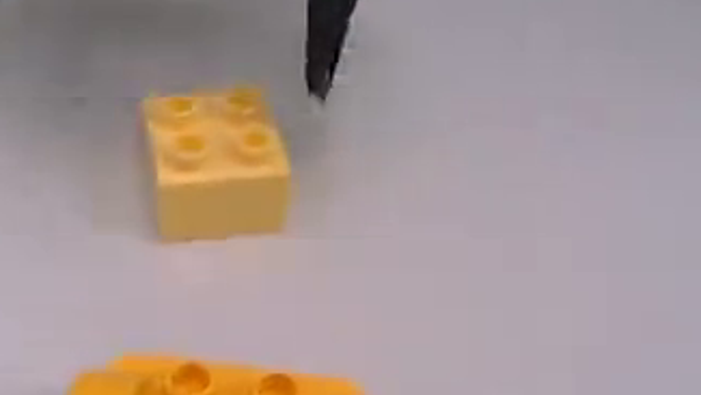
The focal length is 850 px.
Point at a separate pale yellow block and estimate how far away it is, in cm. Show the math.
Position in the image: (221, 162)
Edge pixels: (154, 172), (285, 156)
Apparent size = √((285 − 154)² + (172 − 156)²) = 132 px
True size ≈ 3.1 cm
Depth = focal length × true size / apparent size = 850 × 3.1 / 132 = 20.0 cm
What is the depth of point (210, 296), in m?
0.199
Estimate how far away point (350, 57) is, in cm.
27.1
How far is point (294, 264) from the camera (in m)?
0.208
